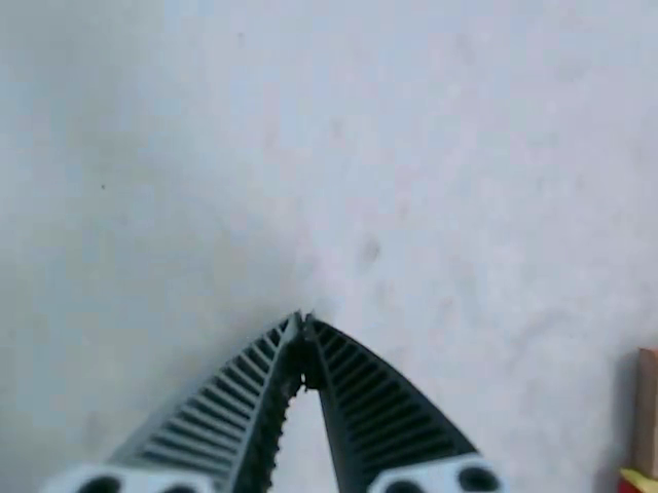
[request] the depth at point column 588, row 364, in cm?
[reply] The camera is 13.7 cm from point column 588, row 364.
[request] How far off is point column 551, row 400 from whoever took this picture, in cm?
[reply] About 13.6 cm from the camera.
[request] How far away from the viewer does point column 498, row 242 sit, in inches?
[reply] Roughly 5.5 in from the viewpoint.
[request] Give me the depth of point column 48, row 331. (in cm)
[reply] The camera is 14.4 cm from point column 48, row 331.
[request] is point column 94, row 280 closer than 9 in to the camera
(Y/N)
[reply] Y
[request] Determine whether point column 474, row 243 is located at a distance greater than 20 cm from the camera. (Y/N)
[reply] N
